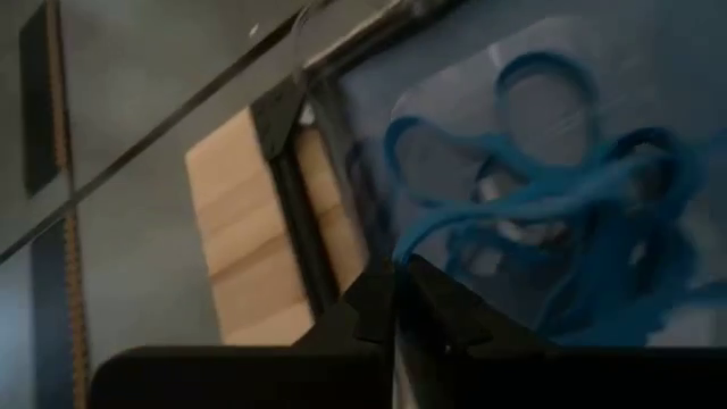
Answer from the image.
Measured from the camera, the spot at pixel (345, 243) is 0.9 feet away.
The camera is separated from the spot at pixel (134, 97) by 6.6 feet.
Between the spot at pixel (345, 243) and the spot at pixel (243, 69), the distance is 5.3 feet.
The range from the camera to the spot at pixel (243, 69) is 5.4 feet.
The z-distance from the camera to the spot at pixel (536, 130) is 0.8 feet.
The camera's distance to the spot at pixel (82, 266) comes out to 6.7 feet.
Looking through the camera, the spot at pixel (42, 145) is about 8.0 feet away.
